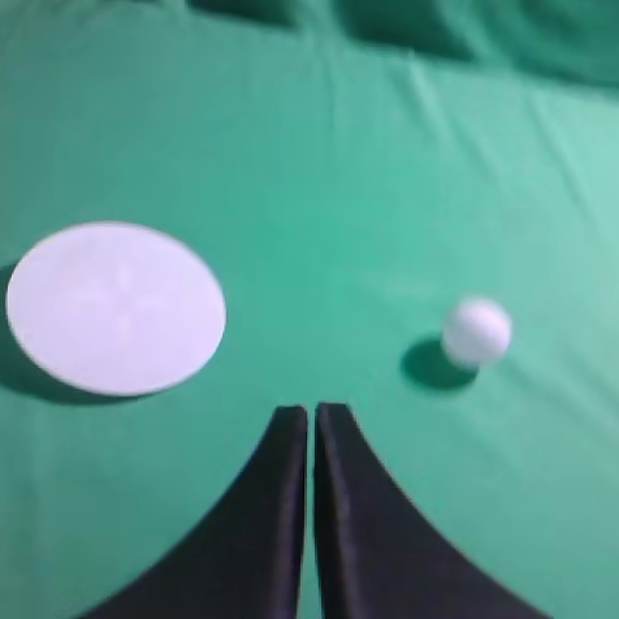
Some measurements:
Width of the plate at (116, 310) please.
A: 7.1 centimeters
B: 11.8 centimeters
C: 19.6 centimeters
B

